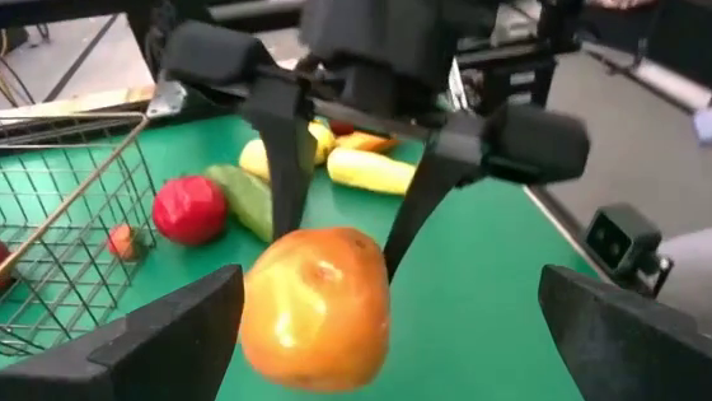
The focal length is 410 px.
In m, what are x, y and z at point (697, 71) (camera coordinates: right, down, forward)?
(1.859, -0.699, 2.232)

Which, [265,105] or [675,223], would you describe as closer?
[265,105]

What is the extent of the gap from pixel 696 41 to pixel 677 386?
2.913 metres

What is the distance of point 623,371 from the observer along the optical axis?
7.7 centimetres

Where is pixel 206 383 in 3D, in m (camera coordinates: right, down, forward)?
(-0.032, 0.039, 0.086)

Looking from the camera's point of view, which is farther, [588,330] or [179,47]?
[179,47]

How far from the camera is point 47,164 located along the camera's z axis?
0.569 m

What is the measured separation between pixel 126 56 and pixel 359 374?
151.25 inches

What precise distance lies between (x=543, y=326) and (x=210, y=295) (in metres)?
0.311

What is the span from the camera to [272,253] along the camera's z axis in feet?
0.583

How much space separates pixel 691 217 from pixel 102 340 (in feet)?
6.776

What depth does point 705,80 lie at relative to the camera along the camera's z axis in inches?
86.77

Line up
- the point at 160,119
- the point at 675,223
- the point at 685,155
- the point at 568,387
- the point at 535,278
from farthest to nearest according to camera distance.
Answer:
the point at 685,155 > the point at 675,223 > the point at 160,119 > the point at 535,278 > the point at 568,387

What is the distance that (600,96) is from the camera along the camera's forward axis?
7.809ft

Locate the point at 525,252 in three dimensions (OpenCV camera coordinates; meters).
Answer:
(0.160, 0.049, 0.386)

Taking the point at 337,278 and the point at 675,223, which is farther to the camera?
the point at 675,223

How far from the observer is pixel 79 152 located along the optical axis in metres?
0.589

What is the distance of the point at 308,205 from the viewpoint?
0.462 meters

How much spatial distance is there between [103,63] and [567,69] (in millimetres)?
3427

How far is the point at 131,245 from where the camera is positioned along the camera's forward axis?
0.407 metres

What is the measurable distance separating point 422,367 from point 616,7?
3017mm

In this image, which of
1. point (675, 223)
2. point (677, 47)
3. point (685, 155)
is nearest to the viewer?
point (675, 223)

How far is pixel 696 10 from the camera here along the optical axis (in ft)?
7.110
